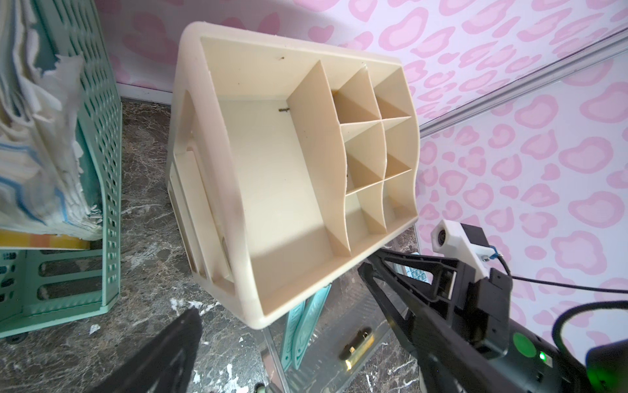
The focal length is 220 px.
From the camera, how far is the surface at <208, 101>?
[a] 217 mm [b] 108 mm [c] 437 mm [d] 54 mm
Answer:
b
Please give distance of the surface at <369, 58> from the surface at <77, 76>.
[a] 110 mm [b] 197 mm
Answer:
b
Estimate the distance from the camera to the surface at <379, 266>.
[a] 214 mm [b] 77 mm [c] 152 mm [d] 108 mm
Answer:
a
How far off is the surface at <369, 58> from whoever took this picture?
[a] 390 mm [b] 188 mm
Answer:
b
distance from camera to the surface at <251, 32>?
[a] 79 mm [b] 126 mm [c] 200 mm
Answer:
b
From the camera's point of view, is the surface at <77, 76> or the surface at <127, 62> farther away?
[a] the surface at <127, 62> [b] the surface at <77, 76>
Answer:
a
